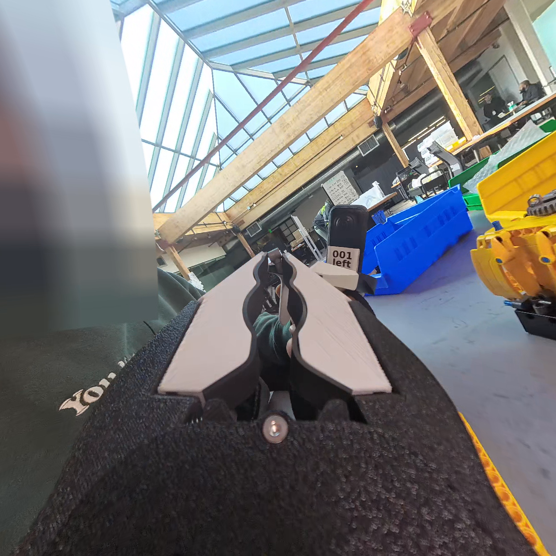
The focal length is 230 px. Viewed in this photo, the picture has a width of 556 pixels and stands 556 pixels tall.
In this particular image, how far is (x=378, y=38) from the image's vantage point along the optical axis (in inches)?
152.68

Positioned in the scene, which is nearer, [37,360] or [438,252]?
[37,360]

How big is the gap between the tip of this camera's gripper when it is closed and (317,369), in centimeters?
9.5

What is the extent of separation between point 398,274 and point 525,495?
1.128 ft

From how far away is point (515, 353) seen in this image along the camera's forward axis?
0.203m

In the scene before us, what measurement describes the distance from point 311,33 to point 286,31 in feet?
1.594

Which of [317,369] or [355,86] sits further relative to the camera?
[355,86]

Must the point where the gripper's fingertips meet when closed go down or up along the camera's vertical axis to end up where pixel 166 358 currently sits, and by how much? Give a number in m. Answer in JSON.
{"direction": "down", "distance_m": 0.039}

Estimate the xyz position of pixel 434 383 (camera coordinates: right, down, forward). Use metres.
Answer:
(0.044, 0.030, 0.065)

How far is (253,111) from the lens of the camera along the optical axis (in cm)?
449.7

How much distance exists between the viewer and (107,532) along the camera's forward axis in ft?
0.126

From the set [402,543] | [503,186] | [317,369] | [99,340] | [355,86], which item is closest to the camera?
[402,543]

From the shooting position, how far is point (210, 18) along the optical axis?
12.485 feet

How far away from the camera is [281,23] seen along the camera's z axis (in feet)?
13.825

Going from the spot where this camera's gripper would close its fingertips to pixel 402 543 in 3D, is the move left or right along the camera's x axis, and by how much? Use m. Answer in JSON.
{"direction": "right", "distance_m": 0.020}

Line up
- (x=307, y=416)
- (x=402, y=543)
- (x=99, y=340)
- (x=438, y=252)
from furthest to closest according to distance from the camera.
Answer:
1. (x=438, y=252)
2. (x=307, y=416)
3. (x=99, y=340)
4. (x=402, y=543)

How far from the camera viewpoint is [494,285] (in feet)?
0.716

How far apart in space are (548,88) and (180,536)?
23.426 ft

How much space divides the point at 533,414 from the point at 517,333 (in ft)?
0.298

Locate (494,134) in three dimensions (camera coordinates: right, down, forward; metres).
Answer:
(2.360, -1.567, 2.547)

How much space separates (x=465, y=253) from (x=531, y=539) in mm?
437

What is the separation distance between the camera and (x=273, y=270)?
5.92 inches

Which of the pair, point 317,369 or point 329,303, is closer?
point 317,369

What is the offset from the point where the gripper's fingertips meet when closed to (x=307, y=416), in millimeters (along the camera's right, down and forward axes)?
(35, 180, 126)

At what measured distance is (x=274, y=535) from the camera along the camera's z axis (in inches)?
1.50

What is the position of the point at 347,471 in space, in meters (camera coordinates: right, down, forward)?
(0.013, 0.038, 0.045)
